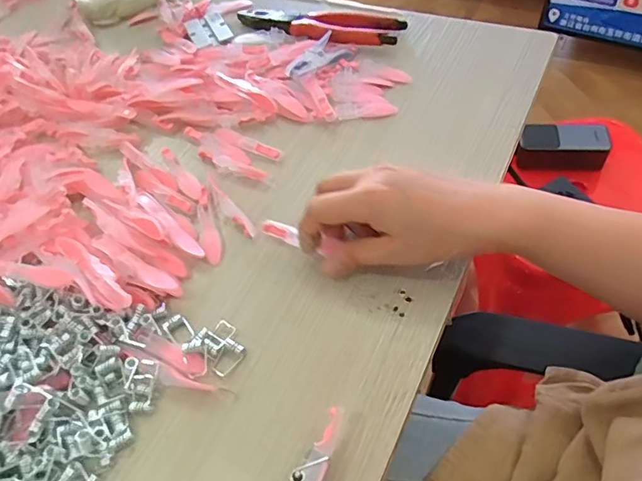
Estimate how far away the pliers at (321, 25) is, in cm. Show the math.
Opposite edges: (238, 12), (404, 31)
Real size across the view ~ 18.1 cm
Size in the image = sqrt((404 - 238)**2 + (31 - 12)**2) = 167 px
Focal length ~ 500 px
Depth = focal length * real size / size in the image = 500 * 18.1 / 167 = 54.2 cm
